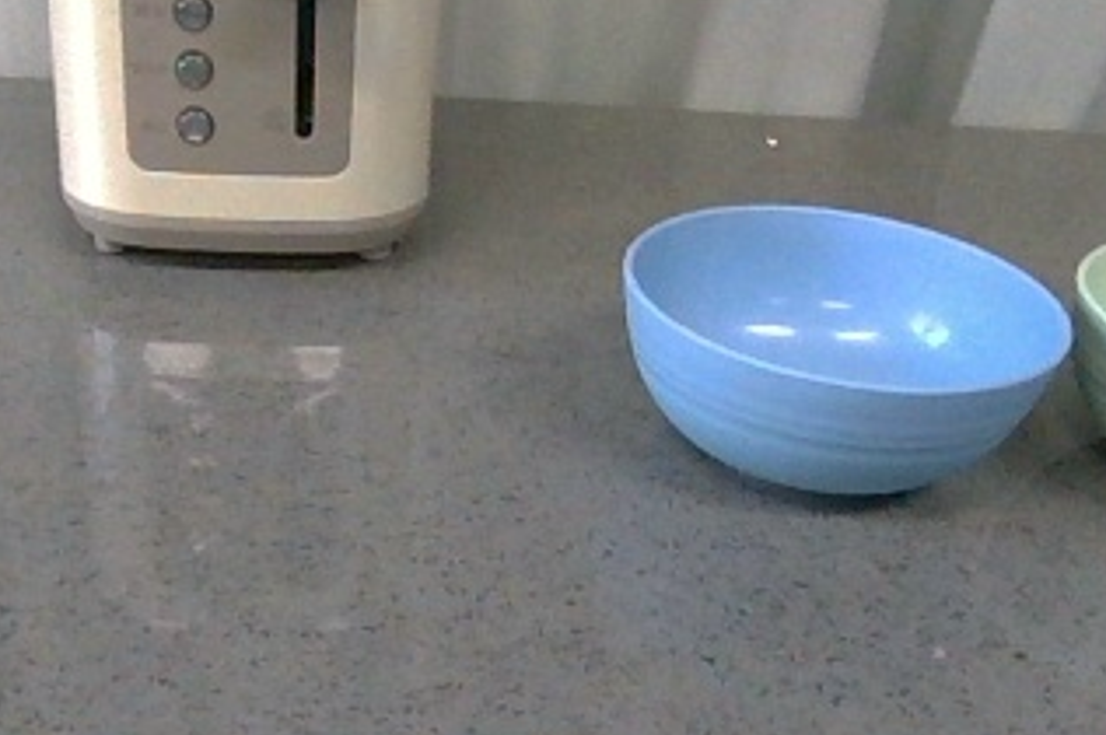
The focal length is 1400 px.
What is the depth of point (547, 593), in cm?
38.6
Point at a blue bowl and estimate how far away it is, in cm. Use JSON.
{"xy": [838, 351], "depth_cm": 48.2}
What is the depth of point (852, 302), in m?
0.48
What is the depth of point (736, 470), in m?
0.44
